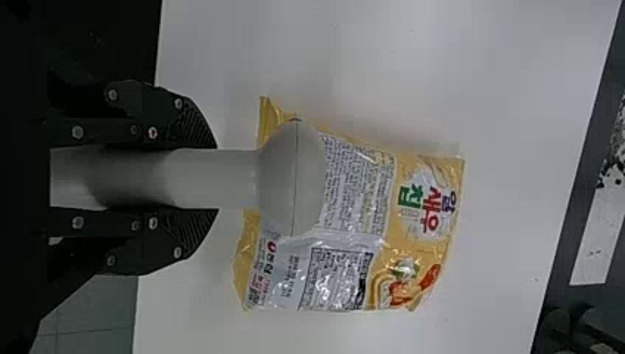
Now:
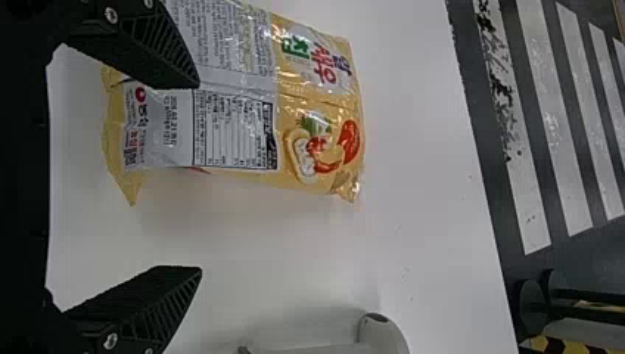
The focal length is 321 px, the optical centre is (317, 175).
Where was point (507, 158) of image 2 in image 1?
[600, 184]
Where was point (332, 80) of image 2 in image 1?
[434, 226]
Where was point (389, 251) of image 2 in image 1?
[428, 339]
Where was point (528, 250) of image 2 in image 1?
[575, 281]
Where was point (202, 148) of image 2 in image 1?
[308, 299]
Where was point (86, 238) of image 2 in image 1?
[207, 313]
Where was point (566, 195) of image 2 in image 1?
out of view
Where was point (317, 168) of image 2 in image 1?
[392, 303]
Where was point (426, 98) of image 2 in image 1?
[525, 201]
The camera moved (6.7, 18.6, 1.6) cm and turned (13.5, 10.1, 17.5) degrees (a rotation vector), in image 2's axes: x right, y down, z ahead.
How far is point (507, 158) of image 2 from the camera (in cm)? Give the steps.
Match in image 1: (600, 184)
Lens distortion: small
With the camera's turn undone = (600, 184) rotated by (-13.5, -10.1, -17.5) degrees = (515, 186)
Parallax in y = 186 − 158 = 28 px
Pixels from centre = 186 − 175 = 11 px
Depth = (focal length × move down − pixels from centre × move ahead) ÷ parallax = (321 × 18.6 − 11 × 1.6) ÷ 28 = (5970.6 − 17.6) ÷ 28 = 5953 ÷ 28 = 212.6 cm
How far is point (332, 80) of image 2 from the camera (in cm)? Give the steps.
Match in image 1: (434, 226)
Lens distortion: small
With the camera's turn undone = (434, 226) rotated by (-13.5, -10.1, -17.5) degrees = (399, 272)
Parallax in y = 272 − 80 = 192 px
Pixels from centre = 272 − 175 = 97 px
Depth = (focal length × move down − pixels from centre × move ahead) ÷ parallax = (321 × 18.6 − 97 × 1.6) ÷ 192 = (5970.6 − 155.2) ÷ 192 = 5815.4 ÷ 192 = 30.3 cm
